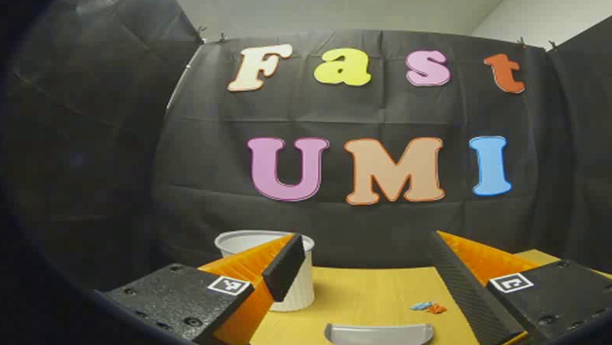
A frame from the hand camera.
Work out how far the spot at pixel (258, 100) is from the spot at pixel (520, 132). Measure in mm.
I get 958 millimeters.
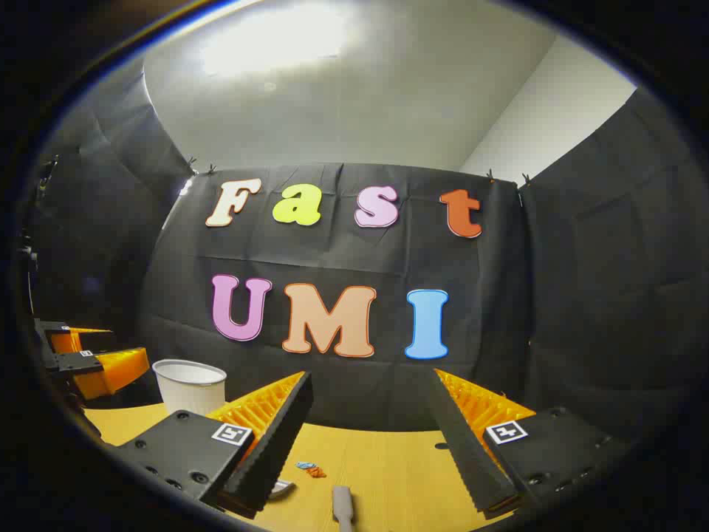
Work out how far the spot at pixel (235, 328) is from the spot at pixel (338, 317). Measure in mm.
I get 440 millimeters.
